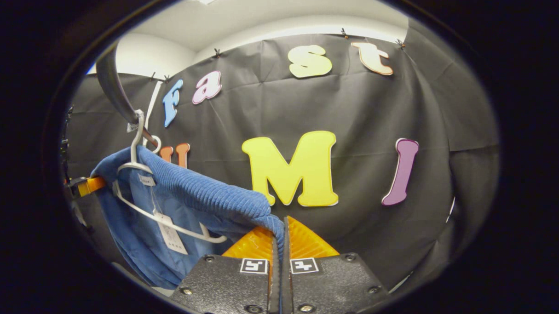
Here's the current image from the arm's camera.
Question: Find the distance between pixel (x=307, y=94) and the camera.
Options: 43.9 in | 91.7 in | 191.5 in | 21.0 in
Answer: 21.0 in

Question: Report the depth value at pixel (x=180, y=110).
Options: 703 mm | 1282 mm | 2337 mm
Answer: 703 mm

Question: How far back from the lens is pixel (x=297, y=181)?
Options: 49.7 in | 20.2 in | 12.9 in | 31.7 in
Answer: 20.2 in

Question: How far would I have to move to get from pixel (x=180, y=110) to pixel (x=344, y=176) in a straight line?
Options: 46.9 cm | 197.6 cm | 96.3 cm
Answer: 96.3 cm

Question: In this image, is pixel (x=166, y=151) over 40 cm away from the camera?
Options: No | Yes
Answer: Yes

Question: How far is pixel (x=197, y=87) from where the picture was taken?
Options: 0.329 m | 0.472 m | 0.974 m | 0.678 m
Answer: 0.678 m

